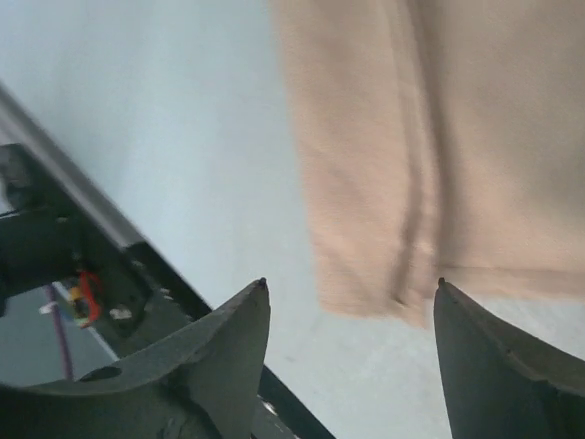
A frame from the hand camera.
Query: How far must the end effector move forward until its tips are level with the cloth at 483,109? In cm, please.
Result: 8.0 cm
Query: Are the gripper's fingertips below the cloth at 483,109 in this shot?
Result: yes
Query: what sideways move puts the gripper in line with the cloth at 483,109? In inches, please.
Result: 2.3 in right
